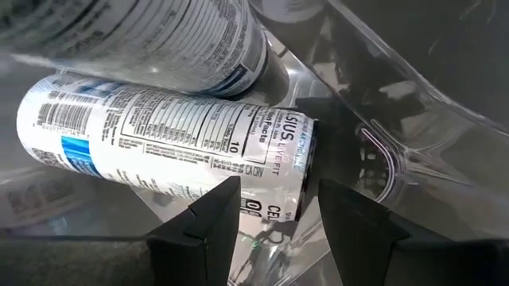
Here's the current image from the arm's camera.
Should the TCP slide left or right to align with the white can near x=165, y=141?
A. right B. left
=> B.
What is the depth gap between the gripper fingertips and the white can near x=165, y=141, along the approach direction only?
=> 1.4 centimeters
